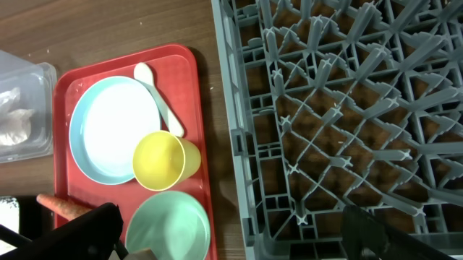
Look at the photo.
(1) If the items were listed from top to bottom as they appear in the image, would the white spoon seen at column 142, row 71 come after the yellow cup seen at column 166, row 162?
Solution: no
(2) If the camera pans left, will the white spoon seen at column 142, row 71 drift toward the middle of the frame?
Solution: yes
